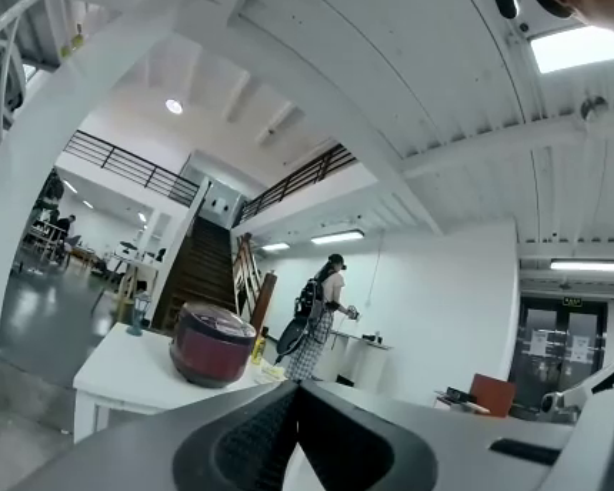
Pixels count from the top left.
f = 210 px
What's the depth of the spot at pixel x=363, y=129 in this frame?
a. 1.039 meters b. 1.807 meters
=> b
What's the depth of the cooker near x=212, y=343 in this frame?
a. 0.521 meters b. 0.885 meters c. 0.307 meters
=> a
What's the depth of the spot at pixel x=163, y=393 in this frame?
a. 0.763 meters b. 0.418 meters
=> b
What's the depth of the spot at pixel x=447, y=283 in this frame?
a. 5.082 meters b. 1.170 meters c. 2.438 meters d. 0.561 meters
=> c
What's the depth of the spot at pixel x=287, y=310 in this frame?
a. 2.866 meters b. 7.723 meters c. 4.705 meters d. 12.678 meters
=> c
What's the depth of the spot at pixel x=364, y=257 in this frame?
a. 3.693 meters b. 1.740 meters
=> a
